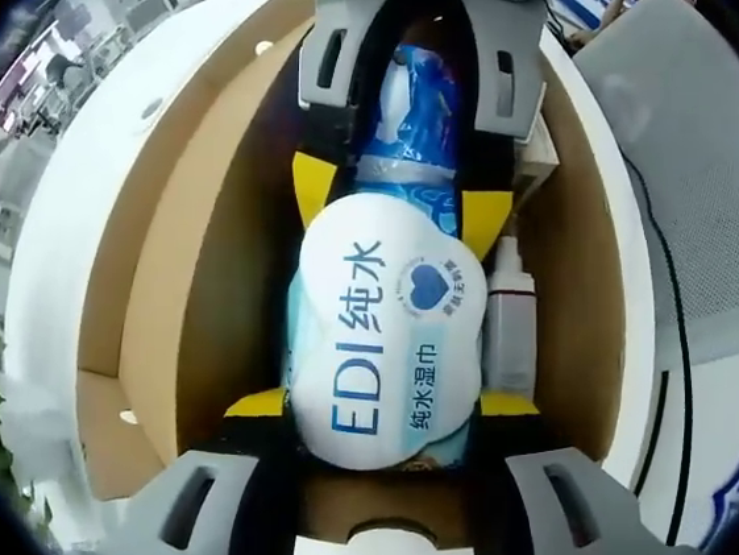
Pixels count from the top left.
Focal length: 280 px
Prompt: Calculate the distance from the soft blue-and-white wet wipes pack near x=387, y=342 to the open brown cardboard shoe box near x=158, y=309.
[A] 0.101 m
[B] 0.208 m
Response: [A] 0.101 m

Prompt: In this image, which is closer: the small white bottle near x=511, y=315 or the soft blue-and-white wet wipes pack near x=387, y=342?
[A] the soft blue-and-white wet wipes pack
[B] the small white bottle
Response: [A] the soft blue-and-white wet wipes pack

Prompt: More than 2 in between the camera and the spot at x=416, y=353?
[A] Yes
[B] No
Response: [A] Yes

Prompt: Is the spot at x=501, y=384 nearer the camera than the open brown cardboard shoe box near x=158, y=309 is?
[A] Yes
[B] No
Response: [B] No

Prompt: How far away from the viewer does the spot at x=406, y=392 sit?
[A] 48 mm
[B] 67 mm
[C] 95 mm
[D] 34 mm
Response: [C] 95 mm

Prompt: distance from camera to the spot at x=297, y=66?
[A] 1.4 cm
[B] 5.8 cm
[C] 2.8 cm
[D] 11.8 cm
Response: [D] 11.8 cm

